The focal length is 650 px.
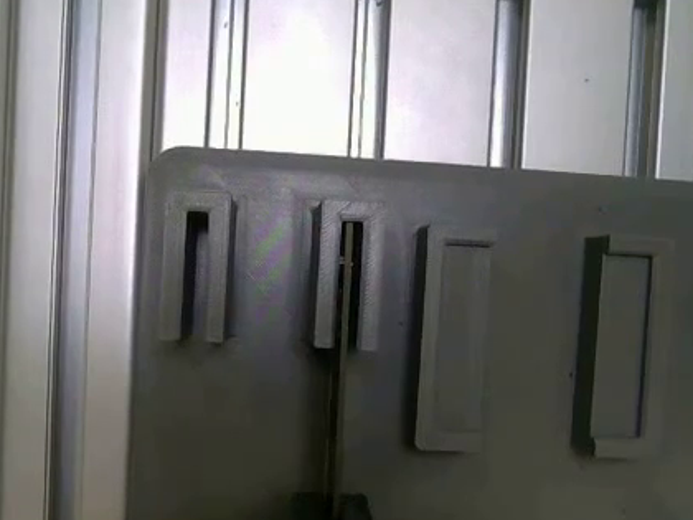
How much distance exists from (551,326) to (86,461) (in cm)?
13.3

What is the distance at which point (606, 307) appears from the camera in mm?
178

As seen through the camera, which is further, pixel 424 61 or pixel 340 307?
pixel 424 61

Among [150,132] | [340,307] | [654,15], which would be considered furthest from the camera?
[654,15]

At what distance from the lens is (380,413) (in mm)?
175

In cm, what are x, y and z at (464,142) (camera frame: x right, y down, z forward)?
(3.2, -3.2, 18.9)

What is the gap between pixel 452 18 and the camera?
0.626ft

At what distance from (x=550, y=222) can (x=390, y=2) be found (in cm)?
7.5

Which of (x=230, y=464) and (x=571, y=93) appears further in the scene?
(x=571, y=93)

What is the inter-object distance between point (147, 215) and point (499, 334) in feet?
0.33

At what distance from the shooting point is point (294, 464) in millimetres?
171

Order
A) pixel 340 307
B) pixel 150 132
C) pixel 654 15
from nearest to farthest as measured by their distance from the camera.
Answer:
pixel 340 307, pixel 150 132, pixel 654 15

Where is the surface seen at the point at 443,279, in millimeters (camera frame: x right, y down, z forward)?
(24, 5, 171)

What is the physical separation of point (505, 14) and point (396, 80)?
0.04m

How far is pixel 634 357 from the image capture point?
0.18m

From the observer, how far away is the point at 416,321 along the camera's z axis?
17.5 centimetres

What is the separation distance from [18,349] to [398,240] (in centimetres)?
10.7

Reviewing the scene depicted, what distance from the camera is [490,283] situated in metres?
0.18

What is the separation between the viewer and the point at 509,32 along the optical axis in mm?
197

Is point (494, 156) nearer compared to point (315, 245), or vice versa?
point (315, 245)

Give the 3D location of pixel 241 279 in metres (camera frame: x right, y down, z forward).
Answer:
(-0.028, 0.005, 0.172)

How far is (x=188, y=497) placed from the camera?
16.7 centimetres

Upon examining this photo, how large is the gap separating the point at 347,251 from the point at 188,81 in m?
0.07
